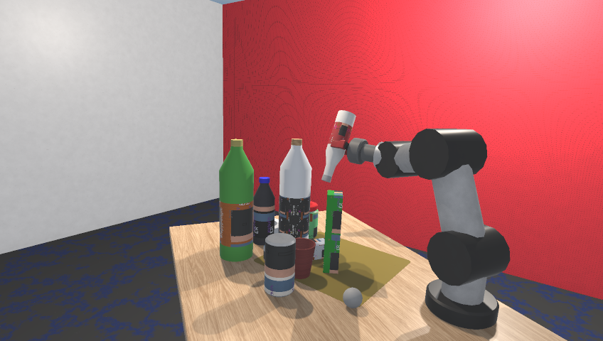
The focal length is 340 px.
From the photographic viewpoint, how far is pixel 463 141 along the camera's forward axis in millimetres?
665

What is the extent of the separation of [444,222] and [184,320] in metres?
0.538

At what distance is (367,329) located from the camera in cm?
62.7

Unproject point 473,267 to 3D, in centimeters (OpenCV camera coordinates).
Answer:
(31.2, 17.5, 61.0)

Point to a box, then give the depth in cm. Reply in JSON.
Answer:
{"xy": [333, 231], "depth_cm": 80.9}

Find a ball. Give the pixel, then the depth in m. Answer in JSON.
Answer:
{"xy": [353, 298], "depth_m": 0.673}

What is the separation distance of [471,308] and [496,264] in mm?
97

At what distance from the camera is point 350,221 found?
1211 mm

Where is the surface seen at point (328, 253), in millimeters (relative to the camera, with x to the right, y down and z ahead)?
(66, 201, 820)

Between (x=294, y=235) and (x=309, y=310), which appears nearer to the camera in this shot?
(x=309, y=310)

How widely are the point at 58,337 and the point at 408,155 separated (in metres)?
2.133

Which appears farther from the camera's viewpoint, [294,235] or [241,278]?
[294,235]

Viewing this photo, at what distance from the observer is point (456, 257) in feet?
2.083

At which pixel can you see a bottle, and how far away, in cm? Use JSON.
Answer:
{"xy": [295, 192], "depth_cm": 90.8}

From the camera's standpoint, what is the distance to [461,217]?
652 mm

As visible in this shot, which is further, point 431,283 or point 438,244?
point 431,283

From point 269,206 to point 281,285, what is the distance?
291mm

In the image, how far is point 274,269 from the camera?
0.704 meters

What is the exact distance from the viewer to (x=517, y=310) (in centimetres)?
228.4

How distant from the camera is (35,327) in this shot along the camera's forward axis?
1.926 meters
